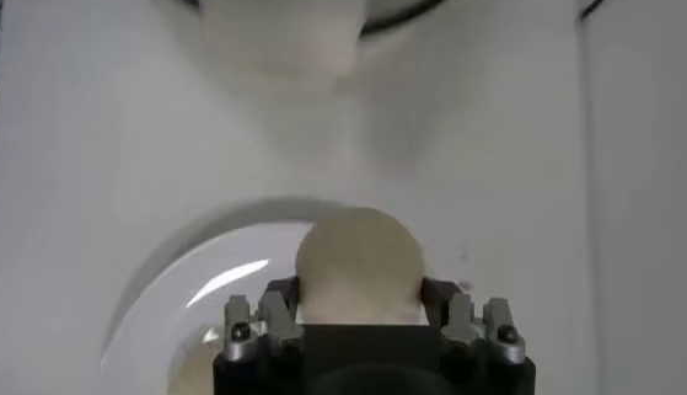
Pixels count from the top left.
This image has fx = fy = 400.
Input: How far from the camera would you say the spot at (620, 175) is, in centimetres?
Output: Relative to the camera, the spot at (620, 175) sits at a depth of 49.6 centimetres.
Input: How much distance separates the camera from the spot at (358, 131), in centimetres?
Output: Along the camera's viewing axis, the spot at (358, 131) is 44.3 centimetres out.
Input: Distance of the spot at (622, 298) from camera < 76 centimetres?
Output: yes
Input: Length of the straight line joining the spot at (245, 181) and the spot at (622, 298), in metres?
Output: A straight line from the spot at (245, 181) to the spot at (622, 298) would be 0.461 metres long.
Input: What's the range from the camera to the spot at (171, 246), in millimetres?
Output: Looking through the camera, the spot at (171, 246) is about 397 millimetres away.
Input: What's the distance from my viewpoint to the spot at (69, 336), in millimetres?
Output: The depth of the spot at (69, 336) is 372 millimetres.
